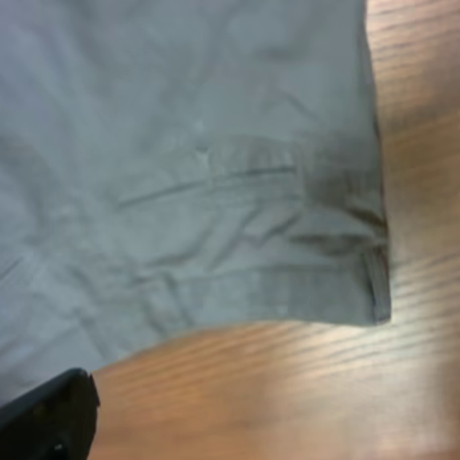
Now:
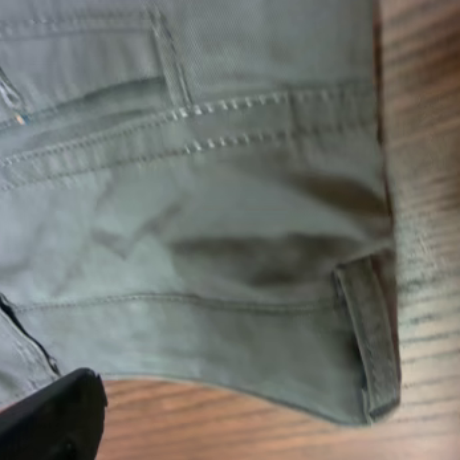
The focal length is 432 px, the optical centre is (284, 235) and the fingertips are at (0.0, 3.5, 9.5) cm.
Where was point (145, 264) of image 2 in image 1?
[269, 250]
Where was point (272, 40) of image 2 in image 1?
[341, 154]
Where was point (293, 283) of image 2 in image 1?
[343, 254]
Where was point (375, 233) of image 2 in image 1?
[379, 235]
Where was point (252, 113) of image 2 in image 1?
[331, 182]
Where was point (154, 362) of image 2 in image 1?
[257, 311]
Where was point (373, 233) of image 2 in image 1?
[378, 235]
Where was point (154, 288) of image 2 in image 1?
[270, 263]
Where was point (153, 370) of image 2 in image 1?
[254, 316]
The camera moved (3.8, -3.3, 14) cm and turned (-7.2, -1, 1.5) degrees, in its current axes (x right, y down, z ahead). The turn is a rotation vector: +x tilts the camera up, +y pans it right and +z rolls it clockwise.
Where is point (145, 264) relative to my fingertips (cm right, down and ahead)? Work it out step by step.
In image 1: (269, 250)
Lens distortion: small
Corrected for the turn = (269, 250) rotated by (7.2, 1, -1.5) degrees = (276, 196)
Disparity in x = 276 - 145 = 131 px
Pixels from centre = 276 - 284 = -8 px
Depth = (focal length * move right - pixels from centre * move ahead) / disparity = (432 * 3.8 - (-8) * 14) / 131 = (1641.6 - (-112)) / 131 = 1753.6 / 131 = 13.4 cm
Right of the camera = (x - centre x) * depth / focal length = (145 - 284) * 13.4 / 432 = -4.3 cm
Down from the camera = (y - centre y) * depth / focal length = (264 - 235) * 13.4 / 432 = 0.9 cm
From the fingertips = (right, down, depth) - fingertips = (-4.3, 0.9, 13.4) - (0.0, 3.5, 9.5) = (-4.3, -2.6, 3.9) cm
Between the fingers? no
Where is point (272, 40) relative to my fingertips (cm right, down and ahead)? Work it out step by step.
In image 1: (341, 154)
Lens distortion: small
Corrected for the turn = (341, 154) rotated by (7.2, 1, -1.5) degrees = (348, 94)
Disparity in x = 348 - 272 = 76 px
Pixels from centre = 348 - 284 = 64 px
Depth = (focal length * move right - pixels from centre * move ahead) / disparity = (432 * 3.8 - 64 * 14) / 76 = (1641.6 - 896) / 76 = 745.6 / 76 = 9.8 cm
Right of the camera = (x - centre x) * depth / focal length = (272 - 284) * 9.8 / 432 = -0.3 cm
Down from the camera = (y - centre y) * depth / focal length = (40 - 235) * 9.8 / 432 = -4.4 cm
From the fingertips = (right, down, depth) - fingertips = (-0.3, -4.4, 9.8) - (0.0, 3.5, 9.5) = (-0.3, -7.9, 0.3) cm
Between the fingers? no
